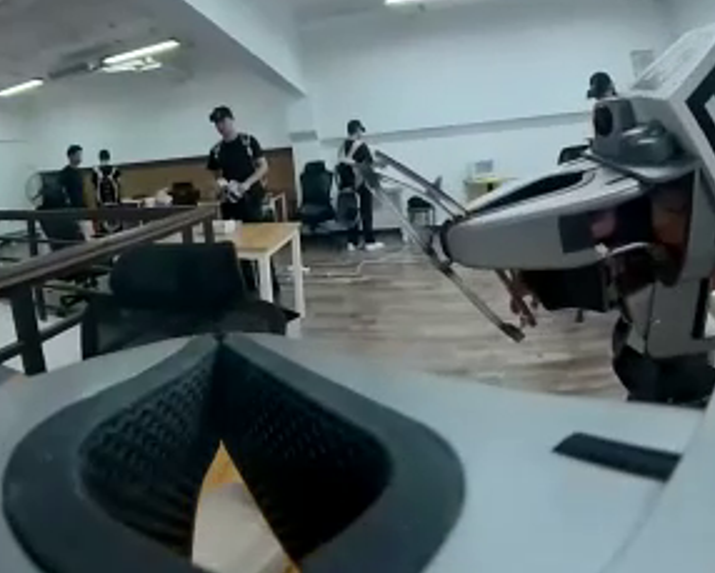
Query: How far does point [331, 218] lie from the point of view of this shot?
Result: About 5.37 m.
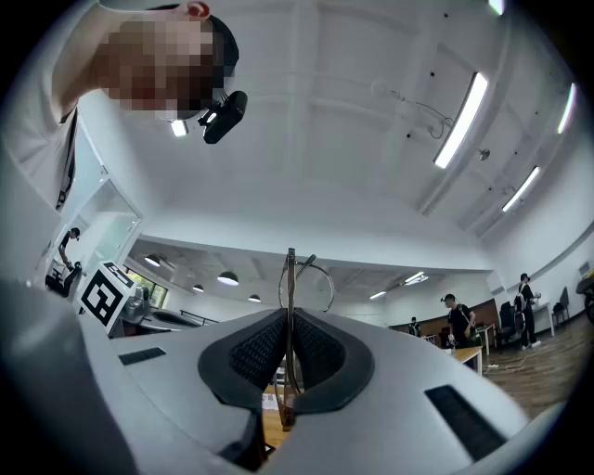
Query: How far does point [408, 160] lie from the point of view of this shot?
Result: About 1.88 m.
